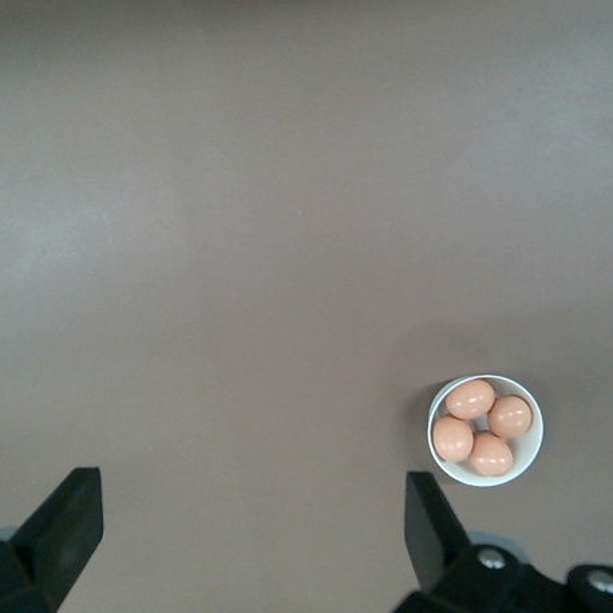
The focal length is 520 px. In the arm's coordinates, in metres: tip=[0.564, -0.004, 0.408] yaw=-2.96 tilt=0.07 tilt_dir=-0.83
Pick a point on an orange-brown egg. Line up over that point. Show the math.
Orange-brown egg: at (469, 402)
Going straight down, the gripper lands at: (292, 325)
Error right in the picture ≈ 0.180 m
Error up in the picture ≈ -0.076 m
Picture right, in the arm's axes = (cos(yaw), sin(yaw)) = (cos(-2.96), sin(-2.96)) = (-0.984, -0.181)
Picture up, in the arm's axes = (-sin(yaw), cos(yaw)) = (0.181, -0.984)
Move = error right × picture right + error up × picture up = 0.180 × (-0.984, -0.181) + (-0.076) × (0.181, -0.984) = (-0.191, 0.042) m
Goal = tip + move = (0.564, -0.004) + (-0.191, 0.042) = (0.373, 0.038) m
Distance to move = √((-0.191)² + 0.042²) = 0.196 m
Already lined up (within 0.02 m)? 0.196 ≥ 0.02, so no
